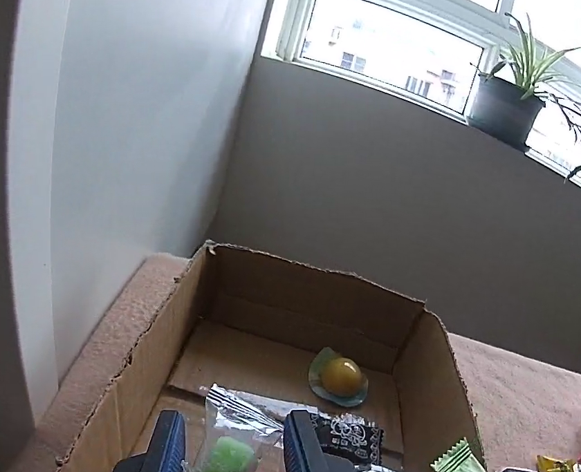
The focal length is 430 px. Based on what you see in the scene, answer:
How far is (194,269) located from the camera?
25.0cm

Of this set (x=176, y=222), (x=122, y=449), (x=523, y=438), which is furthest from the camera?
(x=176, y=222)

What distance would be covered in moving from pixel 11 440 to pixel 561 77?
1.843 metres

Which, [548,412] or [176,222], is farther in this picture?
[176,222]

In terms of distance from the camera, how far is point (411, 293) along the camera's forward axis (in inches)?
34.36

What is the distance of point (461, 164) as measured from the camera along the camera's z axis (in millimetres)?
770

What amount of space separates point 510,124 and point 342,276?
26.07 inches

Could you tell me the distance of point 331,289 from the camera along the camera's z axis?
29.2 cm

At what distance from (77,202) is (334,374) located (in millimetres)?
185

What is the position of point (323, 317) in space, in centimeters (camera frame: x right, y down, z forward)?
(2.4, 5.7, 29.6)

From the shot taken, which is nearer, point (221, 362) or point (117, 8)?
point (117, 8)

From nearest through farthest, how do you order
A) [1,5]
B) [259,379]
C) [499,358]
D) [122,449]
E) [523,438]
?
[1,5], [122,449], [259,379], [523,438], [499,358]

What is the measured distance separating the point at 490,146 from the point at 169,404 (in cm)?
75.5

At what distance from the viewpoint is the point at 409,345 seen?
292 millimetres

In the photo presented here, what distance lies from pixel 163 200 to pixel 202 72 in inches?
5.45

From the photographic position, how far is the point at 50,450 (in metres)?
0.169

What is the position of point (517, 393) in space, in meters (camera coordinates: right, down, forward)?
(0.218, 0.134, 0.338)

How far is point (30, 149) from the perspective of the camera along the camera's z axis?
0.134 meters

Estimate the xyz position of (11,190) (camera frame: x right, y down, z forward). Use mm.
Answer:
(-96, -20, 126)

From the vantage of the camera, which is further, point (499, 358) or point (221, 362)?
point (499, 358)

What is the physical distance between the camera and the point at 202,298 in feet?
0.934

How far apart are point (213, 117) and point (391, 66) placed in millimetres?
1133

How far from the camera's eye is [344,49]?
1.427 m
